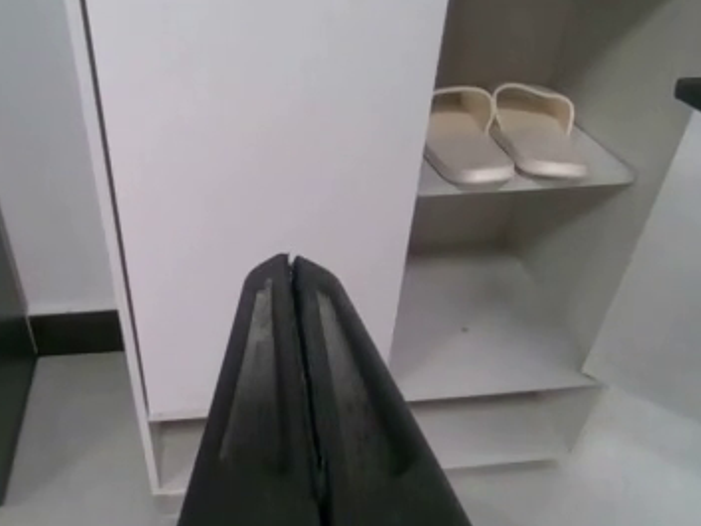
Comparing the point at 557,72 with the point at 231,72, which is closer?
the point at 231,72

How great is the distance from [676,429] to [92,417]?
662 millimetres

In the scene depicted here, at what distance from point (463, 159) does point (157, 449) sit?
15.38 inches

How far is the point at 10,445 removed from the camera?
0.634 metres

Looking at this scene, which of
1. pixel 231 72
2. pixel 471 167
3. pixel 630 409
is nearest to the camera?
pixel 231 72

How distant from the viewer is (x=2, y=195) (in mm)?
654

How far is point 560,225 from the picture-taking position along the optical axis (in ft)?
2.318

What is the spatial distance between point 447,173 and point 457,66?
0.193m

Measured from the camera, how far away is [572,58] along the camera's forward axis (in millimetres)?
688

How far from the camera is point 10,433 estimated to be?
63.8 centimetres

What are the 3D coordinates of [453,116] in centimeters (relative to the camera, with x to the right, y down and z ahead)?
(9.3, -13.6, 64.3)

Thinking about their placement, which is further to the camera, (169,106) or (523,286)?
(523,286)

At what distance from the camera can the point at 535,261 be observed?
759 millimetres

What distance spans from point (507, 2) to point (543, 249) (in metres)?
0.252

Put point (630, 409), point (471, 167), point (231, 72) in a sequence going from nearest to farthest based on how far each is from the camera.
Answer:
point (231, 72) < point (471, 167) < point (630, 409)

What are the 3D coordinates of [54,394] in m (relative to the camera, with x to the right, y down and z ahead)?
(-0.352, 0.156, 0.721)

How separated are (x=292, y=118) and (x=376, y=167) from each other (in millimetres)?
72

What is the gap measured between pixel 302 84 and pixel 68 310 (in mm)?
480

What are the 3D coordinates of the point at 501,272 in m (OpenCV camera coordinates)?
(0.166, 0.013, 0.774)

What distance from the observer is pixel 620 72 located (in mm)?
610

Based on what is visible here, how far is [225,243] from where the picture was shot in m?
0.476

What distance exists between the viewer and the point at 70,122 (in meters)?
0.636

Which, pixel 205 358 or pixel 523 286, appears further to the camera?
pixel 523 286
